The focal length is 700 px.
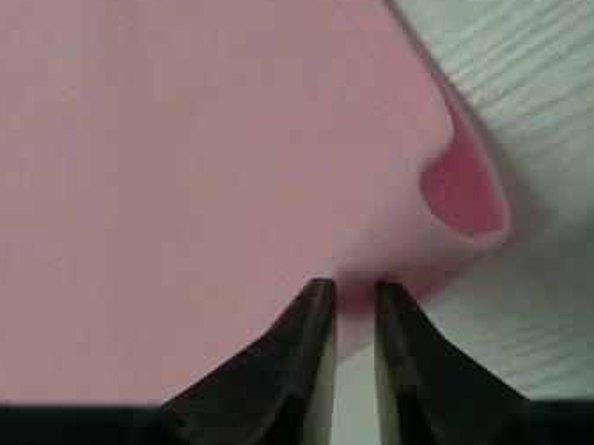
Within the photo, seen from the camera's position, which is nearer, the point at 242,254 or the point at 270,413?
the point at 270,413

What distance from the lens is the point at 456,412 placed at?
0.076 m

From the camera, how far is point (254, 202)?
0.623ft

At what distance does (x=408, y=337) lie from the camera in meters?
0.105

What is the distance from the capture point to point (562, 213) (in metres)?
0.147

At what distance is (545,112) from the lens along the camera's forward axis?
0.473ft

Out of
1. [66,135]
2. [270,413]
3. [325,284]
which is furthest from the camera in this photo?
[66,135]

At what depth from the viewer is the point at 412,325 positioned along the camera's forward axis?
11.1 cm

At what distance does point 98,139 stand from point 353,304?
9.6cm

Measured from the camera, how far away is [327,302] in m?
0.131

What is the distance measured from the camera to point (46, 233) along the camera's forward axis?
24.0 centimetres

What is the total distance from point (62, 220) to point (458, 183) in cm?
13.7

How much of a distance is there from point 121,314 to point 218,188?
2.43 inches

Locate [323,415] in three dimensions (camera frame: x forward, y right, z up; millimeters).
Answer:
(116, 5, -32)

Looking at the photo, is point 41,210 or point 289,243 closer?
point 289,243

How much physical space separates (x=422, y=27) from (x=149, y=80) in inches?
3.32

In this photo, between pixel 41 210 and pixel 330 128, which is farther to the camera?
pixel 41 210

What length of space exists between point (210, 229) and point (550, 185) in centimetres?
9.6

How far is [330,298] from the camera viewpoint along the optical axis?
13.8 centimetres

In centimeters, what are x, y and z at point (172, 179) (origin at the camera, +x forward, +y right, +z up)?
(20.4, -3.5, 1.2)

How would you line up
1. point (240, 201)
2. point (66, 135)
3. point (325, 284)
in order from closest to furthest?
1. point (325, 284)
2. point (240, 201)
3. point (66, 135)

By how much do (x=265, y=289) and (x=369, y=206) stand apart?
4.2 cm

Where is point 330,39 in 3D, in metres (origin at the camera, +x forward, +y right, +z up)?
(0.165, 0.008, 0.044)
